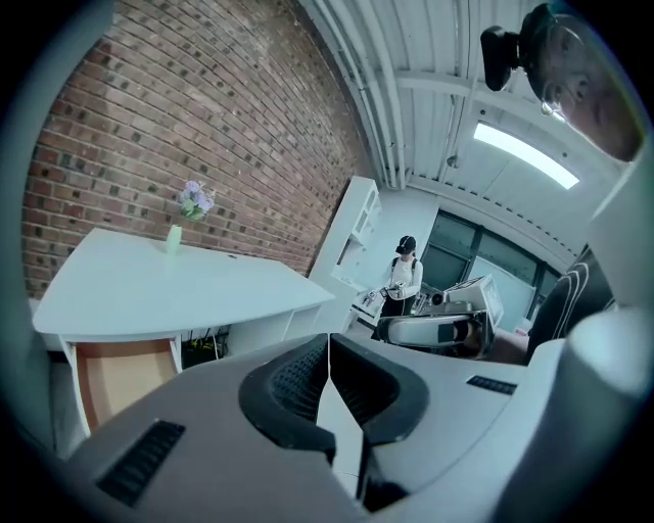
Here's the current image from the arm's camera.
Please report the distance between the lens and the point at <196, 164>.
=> about 22.6 in
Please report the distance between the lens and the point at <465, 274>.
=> about 98.4 in
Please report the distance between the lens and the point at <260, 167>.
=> about 34.8 in
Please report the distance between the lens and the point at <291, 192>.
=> about 48.1 in
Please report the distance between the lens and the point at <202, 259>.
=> about 25.6 in
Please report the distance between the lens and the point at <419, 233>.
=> about 104.9 in
